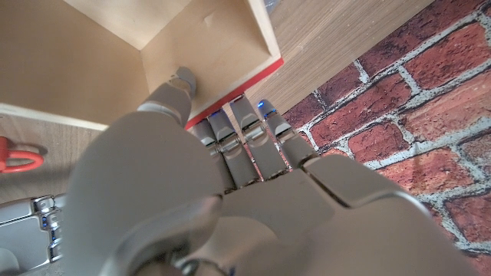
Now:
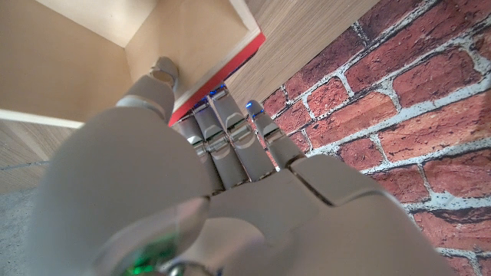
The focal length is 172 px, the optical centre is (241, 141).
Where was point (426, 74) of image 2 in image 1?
[372, 139]
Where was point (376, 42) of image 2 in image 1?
[332, 108]
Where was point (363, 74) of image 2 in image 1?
[324, 133]
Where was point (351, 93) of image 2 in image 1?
[316, 148]
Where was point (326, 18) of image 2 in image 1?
[293, 87]
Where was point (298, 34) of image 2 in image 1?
[271, 98]
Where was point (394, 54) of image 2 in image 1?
[347, 119]
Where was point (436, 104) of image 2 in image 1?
[382, 163]
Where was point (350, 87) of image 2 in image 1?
[315, 142]
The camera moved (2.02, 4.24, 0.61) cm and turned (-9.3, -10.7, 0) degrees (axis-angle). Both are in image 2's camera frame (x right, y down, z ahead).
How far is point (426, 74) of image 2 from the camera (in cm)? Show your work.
Same point in image 1: (372, 139)
Lens distortion: small, but non-square pixels can throw off triangulation
Estimated depth ≈ 26.9 cm
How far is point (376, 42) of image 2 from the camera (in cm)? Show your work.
Same point in image 1: (332, 108)
Lens distortion: small, but non-square pixels can throw off triangulation
Estimated depth ≈ 31.2 cm
